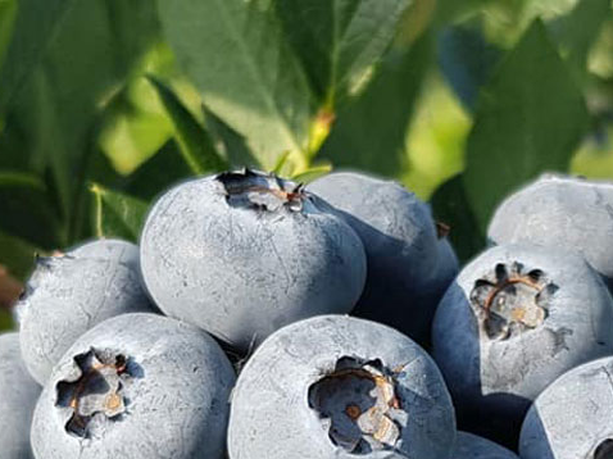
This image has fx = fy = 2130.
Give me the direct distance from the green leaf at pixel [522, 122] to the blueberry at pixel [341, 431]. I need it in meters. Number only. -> 0.072
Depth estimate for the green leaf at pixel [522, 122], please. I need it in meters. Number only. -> 0.225
